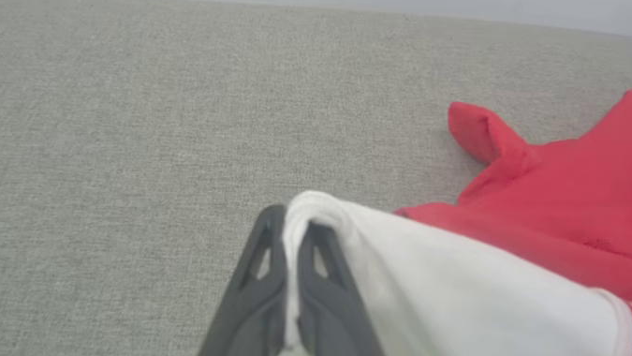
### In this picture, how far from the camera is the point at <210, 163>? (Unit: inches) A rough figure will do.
10 inches

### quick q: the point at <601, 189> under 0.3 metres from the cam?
yes

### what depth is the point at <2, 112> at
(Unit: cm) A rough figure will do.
26 centimetres

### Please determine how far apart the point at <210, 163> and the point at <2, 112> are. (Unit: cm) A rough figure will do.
13 centimetres

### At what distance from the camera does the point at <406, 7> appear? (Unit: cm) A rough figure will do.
56 centimetres

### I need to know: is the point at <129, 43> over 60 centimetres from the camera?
no

